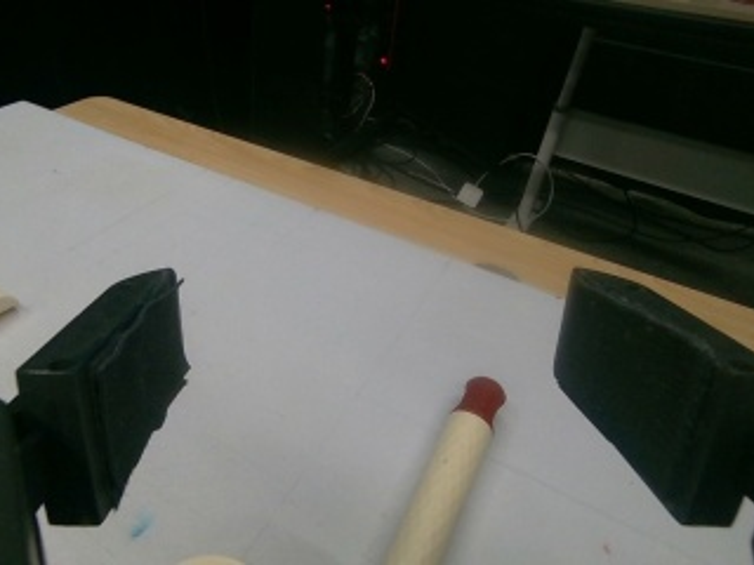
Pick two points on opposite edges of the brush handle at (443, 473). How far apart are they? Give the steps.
True size ~ 2.0 cm
Endpoints: (427, 467), (469, 484)
Size in the image = sqrt((469 - 427)**2 + (484 - 467)**2) = 45 px
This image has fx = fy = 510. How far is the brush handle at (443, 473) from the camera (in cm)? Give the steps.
Distance from the camera = focal length * true size / size in the image = 510 * 2.0 / 45 = 22.7 cm
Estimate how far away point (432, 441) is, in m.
0.27
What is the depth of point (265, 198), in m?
0.44
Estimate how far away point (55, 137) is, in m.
0.51
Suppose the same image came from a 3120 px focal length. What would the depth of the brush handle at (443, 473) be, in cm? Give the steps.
Distance from the camera = focal length * true size / size in the image = 3120 * 2.0 / 45 = 138.7 cm
